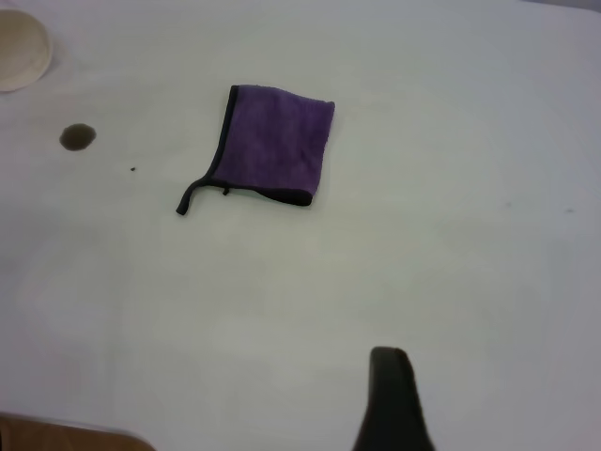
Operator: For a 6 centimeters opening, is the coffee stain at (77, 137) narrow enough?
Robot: yes
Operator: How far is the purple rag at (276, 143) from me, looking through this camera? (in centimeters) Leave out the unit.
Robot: 57.3
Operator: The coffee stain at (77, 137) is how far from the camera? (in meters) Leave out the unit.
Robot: 0.587
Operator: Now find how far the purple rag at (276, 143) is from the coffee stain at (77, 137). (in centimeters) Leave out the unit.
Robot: 20.4
